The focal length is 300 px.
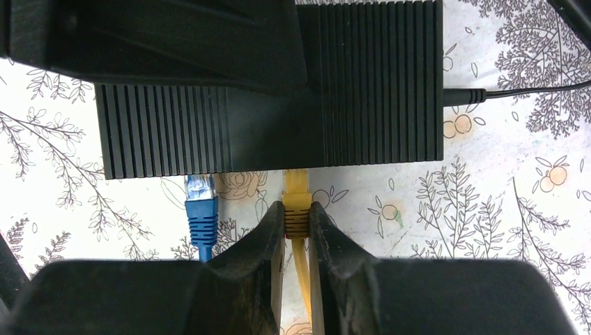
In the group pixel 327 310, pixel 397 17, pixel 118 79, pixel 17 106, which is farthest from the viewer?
pixel 17 106

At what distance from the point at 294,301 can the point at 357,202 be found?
0.203ft

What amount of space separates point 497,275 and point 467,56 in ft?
0.490

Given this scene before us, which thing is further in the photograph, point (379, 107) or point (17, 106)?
point (17, 106)

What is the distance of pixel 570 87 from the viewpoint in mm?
155

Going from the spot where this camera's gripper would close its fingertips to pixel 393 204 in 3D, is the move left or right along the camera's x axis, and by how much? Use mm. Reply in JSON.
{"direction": "right", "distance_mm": 50}

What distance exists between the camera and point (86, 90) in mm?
141

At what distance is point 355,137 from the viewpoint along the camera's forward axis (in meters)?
0.120

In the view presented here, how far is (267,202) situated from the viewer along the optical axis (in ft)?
0.497

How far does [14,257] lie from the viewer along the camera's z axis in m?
0.147

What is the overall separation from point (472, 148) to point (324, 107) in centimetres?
8.9

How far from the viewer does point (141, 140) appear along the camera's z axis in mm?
119

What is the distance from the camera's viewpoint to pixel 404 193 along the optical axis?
15.5 cm

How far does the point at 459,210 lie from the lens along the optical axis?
0.158 meters

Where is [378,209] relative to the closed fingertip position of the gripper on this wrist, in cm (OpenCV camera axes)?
(4.2, 0.2, 0.6)

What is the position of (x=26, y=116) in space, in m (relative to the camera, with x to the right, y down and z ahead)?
(-0.128, -0.025, 0.140)

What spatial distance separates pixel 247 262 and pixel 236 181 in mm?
78

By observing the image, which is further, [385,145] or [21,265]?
[21,265]

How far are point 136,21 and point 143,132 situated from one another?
0.053 meters

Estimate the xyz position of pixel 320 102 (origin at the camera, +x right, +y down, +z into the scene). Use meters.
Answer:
(0.009, -0.027, 0.118)

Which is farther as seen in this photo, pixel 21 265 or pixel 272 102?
pixel 21 265

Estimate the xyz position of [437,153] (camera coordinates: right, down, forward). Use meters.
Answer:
(0.056, -0.007, 0.122)

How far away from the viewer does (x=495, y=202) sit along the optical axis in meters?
0.159

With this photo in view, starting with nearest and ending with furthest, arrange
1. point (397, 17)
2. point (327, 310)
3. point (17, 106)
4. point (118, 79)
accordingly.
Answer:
point (327, 310) < point (118, 79) < point (397, 17) < point (17, 106)

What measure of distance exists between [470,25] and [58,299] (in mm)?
183

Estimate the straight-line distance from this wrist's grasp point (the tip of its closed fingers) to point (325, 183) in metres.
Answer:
0.019

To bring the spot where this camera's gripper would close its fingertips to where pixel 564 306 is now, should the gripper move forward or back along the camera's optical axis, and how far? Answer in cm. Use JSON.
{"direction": "forward", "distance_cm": 1.9}
